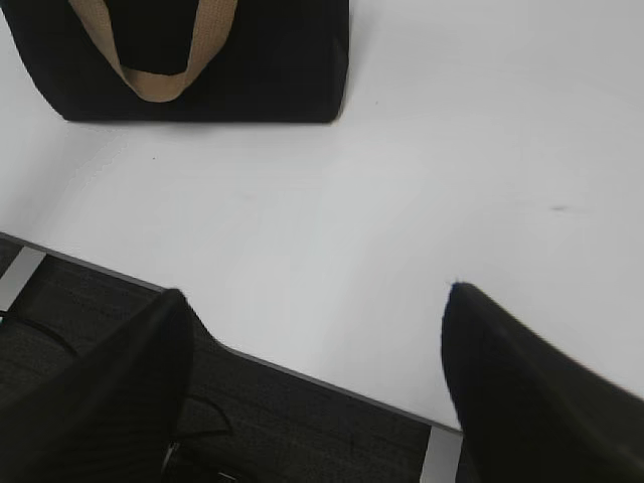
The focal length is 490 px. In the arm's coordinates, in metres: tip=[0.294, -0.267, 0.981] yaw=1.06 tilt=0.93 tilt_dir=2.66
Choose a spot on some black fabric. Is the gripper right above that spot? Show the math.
Black fabric: at (278, 70)
Going straight down, the gripper lands at: (328, 431)
Offset right in the image ≈ -0.034 m
Offset up in the image ≈ 0.259 m
Image right, in the arm's axes = (cos(yaw), sin(yaw)) = (cos(1.06), sin(1.06)) = (0.489, 0.872)
Image up, in the arm's axes = (-sin(yaw), cos(yaw)) = (-0.872, 0.489)
Move = offset right * image right + offset up * image up = -0.034 * (0.489, 0.872) + 0.259 * (-0.872, 0.489) = (-0.242, 0.097) m
New position = tip + move = (0.294, -0.267) + (-0.242, 0.097) = (0.052, -0.170) m
Length of the move = sqrt((-0.242)^2 + 0.097^2) = 0.261 m
Lined up (within 0.02 m)? 0.261 >= 0.02, so no
